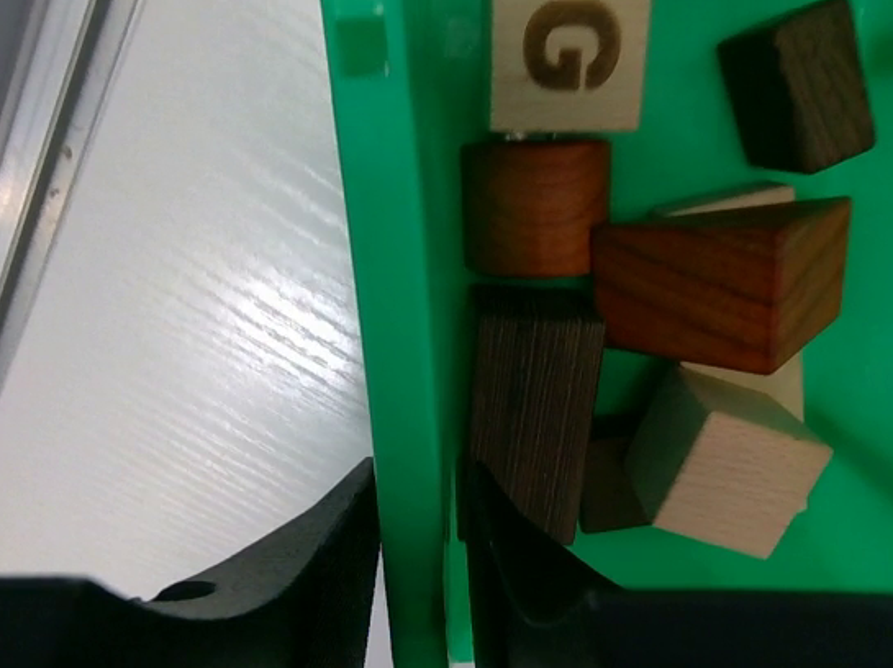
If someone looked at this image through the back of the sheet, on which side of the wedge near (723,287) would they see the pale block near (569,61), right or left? right
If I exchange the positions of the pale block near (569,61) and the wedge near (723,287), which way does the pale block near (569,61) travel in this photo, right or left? right
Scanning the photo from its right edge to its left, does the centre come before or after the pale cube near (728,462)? after
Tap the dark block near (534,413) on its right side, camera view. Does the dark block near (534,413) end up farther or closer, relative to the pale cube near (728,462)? farther
